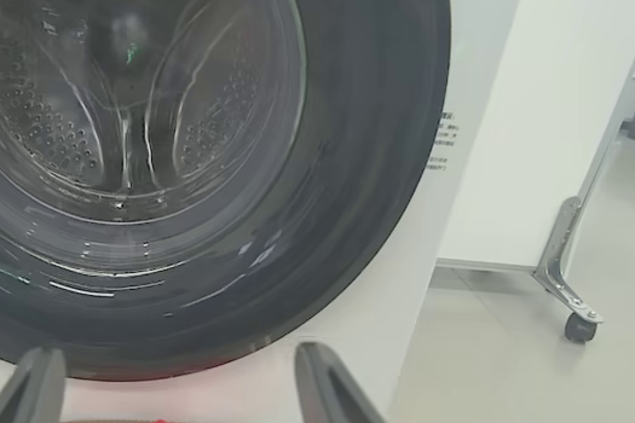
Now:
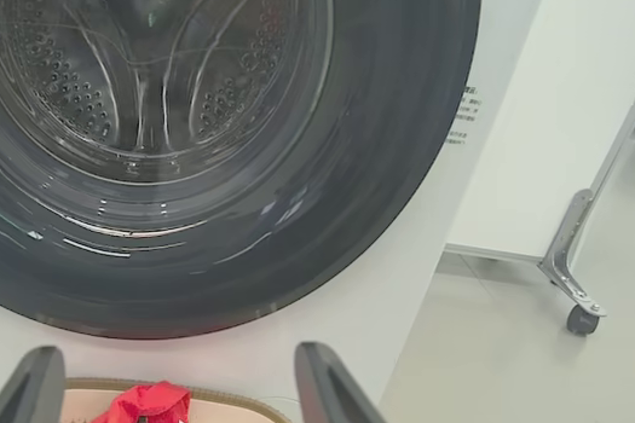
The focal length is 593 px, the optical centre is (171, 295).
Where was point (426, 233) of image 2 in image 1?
[414, 257]
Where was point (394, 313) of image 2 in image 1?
[389, 338]
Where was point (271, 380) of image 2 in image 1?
[269, 412]
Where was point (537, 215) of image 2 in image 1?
[526, 225]
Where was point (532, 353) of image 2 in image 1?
[532, 363]
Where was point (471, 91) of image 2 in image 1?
[448, 116]
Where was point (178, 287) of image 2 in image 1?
[168, 324]
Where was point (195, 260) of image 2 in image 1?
[183, 297]
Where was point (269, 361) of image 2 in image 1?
[266, 393]
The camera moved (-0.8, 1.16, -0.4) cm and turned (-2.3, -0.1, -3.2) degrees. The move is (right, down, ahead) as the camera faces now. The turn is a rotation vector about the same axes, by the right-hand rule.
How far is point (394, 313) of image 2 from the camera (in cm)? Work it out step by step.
Match in image 1: (389, 338)
Lens distortion: small
With the camera's turn undone = (389, 338) rotated by (2.3, 0.1, 3.2) degrees = (388, 326)
Parallax in y = 326 - 313 = 13 px
Pixels from centre = 326 - 295 = 31 px
Depth = (focal length · move down - pixels from centre · move ahead) / parallax = (593 · 1.16 - 31 · (-0.4)) / 13 = (687.88 - (-12.4)) / 13 = 700.28 / 13 = 53.9 cm
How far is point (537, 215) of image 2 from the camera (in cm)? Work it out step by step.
Match in image 1: (526, 225)
Lens distortion: small
With the camera's turn undone = (526, 225) rotated by (2.3, 0.1, 3.2) degrees = (533, 221)
Parallax in y = 221 - 215 = 6 px, too small to triangulate
Depth by eye ≈ 107.2 cm
